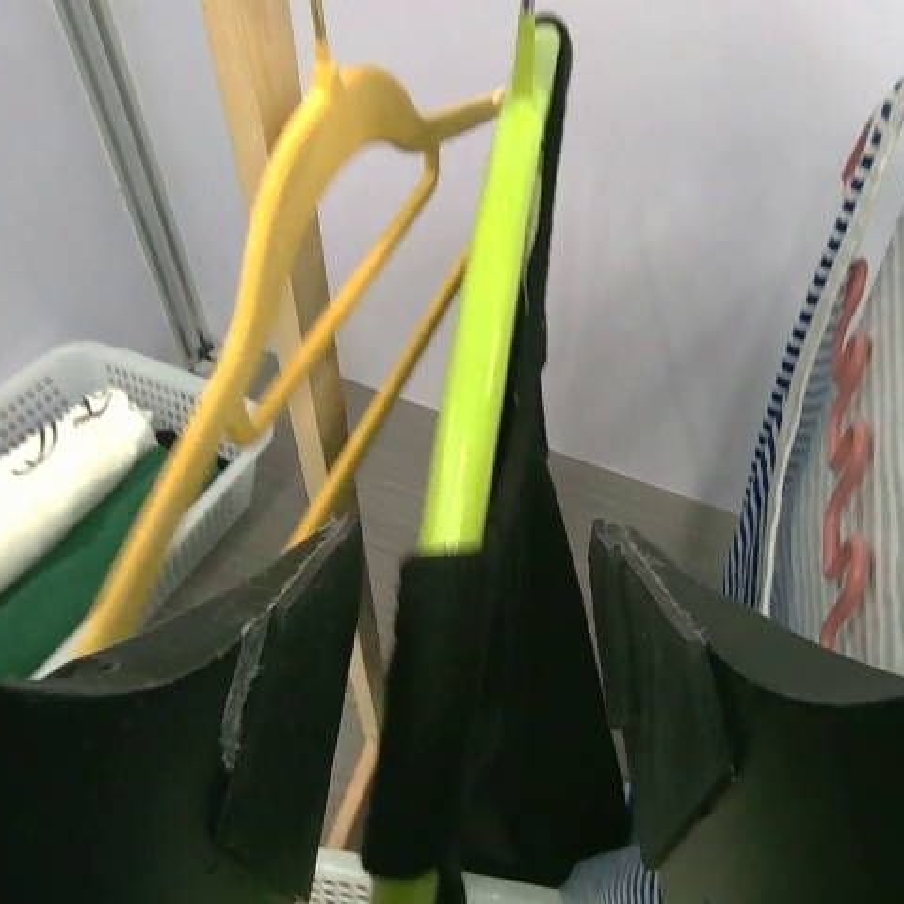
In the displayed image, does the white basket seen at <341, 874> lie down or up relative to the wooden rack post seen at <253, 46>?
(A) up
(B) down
(B)
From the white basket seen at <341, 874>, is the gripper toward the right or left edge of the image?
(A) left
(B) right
(B)
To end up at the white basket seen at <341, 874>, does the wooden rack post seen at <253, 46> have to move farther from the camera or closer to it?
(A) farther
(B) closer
(A)
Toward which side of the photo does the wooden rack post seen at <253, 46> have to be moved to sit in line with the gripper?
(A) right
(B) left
(A)
